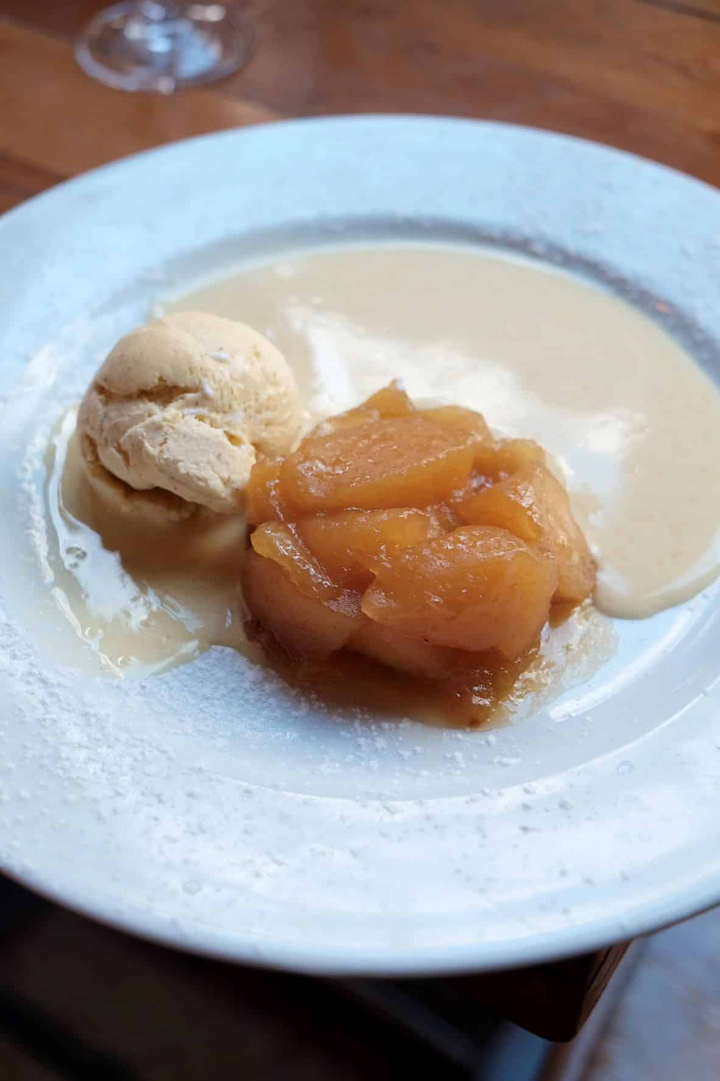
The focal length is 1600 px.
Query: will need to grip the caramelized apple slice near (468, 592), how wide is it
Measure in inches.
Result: 1.1
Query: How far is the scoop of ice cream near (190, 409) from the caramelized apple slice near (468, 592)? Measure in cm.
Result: 8.7
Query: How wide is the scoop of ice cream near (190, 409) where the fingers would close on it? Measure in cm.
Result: 5.4
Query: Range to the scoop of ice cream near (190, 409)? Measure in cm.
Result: 39.1
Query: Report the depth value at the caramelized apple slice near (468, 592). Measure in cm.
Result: 35.1
